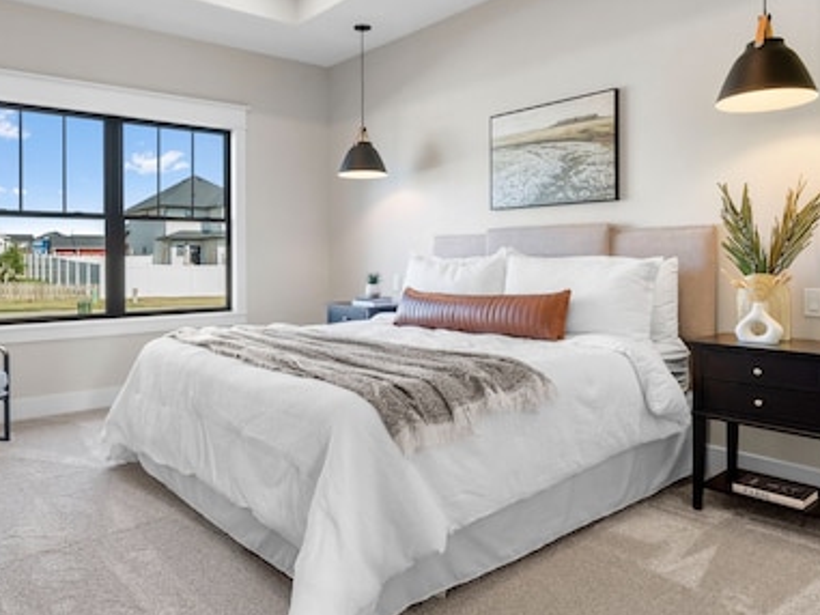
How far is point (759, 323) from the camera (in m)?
2.87
